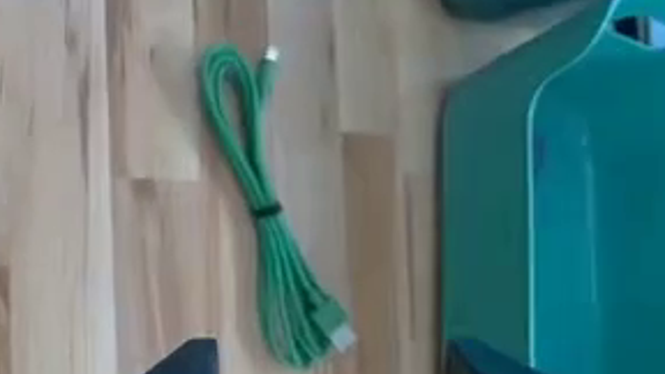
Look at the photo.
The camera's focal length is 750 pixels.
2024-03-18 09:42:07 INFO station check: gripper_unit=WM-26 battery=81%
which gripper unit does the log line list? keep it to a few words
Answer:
WM-26
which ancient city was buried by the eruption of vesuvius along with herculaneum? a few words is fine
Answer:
pompeii
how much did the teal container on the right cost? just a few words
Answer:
can't tell from the photo
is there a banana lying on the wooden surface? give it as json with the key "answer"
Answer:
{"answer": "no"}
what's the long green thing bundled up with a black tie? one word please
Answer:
cable
Depth-wise, which is further back, the teal bin near (626,218) or point (495,5)?
Answer:
The teal bin near (626,218).
